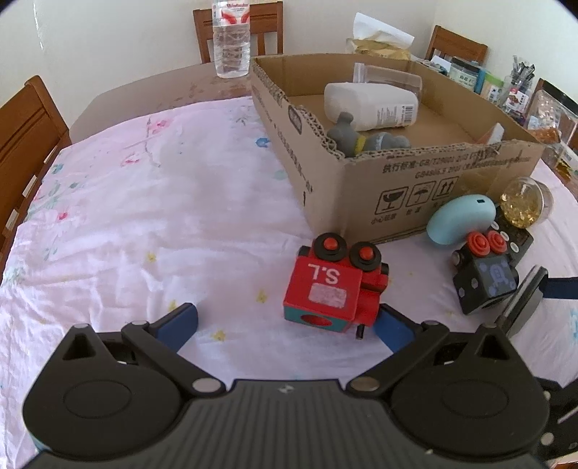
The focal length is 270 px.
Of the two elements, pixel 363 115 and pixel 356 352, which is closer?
pixel 356 352

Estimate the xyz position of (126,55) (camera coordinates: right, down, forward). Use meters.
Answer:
(-0.705, -0.829, 0.817)

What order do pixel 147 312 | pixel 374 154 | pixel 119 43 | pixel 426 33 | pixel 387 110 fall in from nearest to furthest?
pixel 374 154 < pixel 147 312 < pixel 387 110 < pixel 119 43 < pixel 426 33

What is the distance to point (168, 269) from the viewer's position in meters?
0.163

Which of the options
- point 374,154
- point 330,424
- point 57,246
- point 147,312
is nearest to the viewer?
point 330,424

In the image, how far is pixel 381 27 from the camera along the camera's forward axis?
39.0 cm

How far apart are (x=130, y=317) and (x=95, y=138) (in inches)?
11.57

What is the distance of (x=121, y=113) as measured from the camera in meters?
0.347

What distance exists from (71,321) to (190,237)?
0.354ft

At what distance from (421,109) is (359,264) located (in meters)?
0.301

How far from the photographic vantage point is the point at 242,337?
141 millimetres

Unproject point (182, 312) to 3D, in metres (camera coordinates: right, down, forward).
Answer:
(-0.051, 0.035, 0.123)

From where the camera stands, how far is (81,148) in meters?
0.276

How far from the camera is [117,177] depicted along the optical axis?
22.7cm

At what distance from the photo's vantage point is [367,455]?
37 millimetres

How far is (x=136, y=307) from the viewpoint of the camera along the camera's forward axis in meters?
0.146

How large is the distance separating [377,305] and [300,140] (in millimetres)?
107

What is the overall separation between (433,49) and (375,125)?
1503 mm

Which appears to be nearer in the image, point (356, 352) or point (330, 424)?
point (330, 424)

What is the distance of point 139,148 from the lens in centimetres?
26.0

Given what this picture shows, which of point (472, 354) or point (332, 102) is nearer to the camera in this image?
point (472, 354)

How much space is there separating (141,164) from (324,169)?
0.668ft

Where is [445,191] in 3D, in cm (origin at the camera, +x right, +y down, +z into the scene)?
(11.0, -3.5, 15.9)
